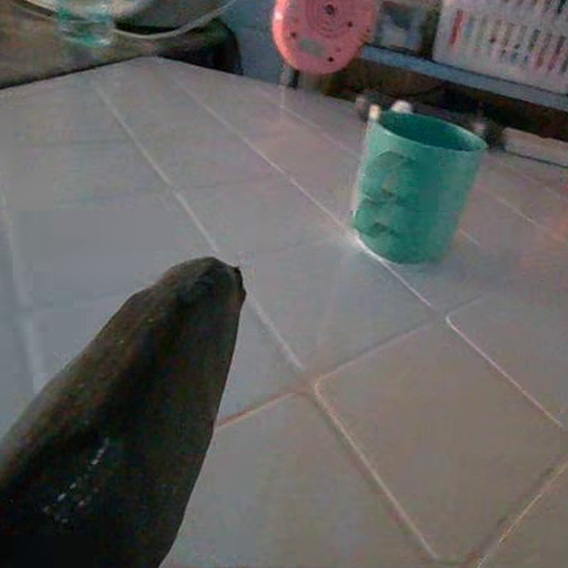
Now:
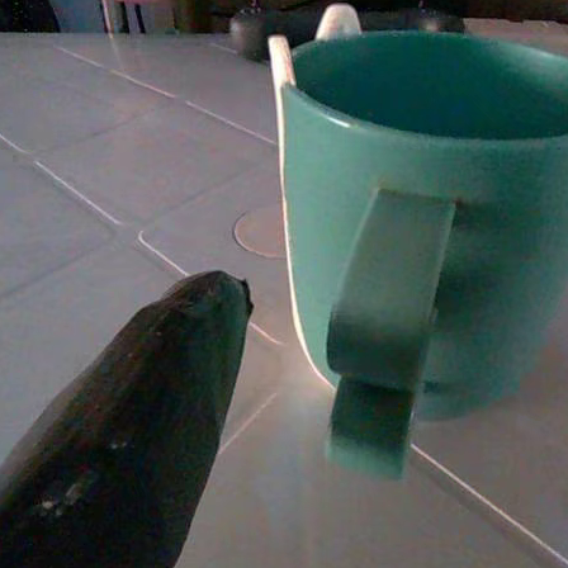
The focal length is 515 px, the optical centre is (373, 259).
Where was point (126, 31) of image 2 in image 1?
[293, 86]
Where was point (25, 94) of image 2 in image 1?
[235, 105]
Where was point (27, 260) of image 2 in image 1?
[237, 168]
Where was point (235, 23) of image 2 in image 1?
[360, 96]
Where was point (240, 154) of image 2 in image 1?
[340, 158]
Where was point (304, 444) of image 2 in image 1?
[334, 244]
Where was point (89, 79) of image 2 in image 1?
[268, 106]
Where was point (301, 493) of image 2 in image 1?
[328, 252]
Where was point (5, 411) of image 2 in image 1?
[230, 205]
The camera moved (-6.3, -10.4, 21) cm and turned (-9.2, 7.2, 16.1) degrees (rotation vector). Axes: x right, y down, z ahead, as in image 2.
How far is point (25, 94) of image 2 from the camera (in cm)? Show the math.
In image 1: (235, 105)
Lens distortion: small
With the camera's turn undone = (235, 105) rotated by (9.2, -7.2, -16.1) degrees = (98, 60)
Disparity in x = 98 - 25 = 73 px
Pixels from centre = 98 - 373 = -275 px
Depth = (focal length × move right - pixels from centre × move ahead) / disparity = (515 × (-6.3) - (-275) × 21) / 73 = (-3244.5 - (-5775)) / 73 = 2530.5 / 73 = 34.7 cm
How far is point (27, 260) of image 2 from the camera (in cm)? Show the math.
In image 1: (237, 168)
Lens distortion: small
With the camera's turn undone = (237, 168) rotated by (9.2, -7.2, -16.1) degrees = (125, 129)
Disparity in y = 129 - 260 = -131 px
Pixels from centre = 129 - 259 = -130 px
Depth = (focal length × move down - pixels from centre × move ahead) / disparity = (515 × (-10.4) - (-130) × 21) / (-131) = (-5356 - (-2730)) / (-131) = -2626 / (-131) = 20.0 cm
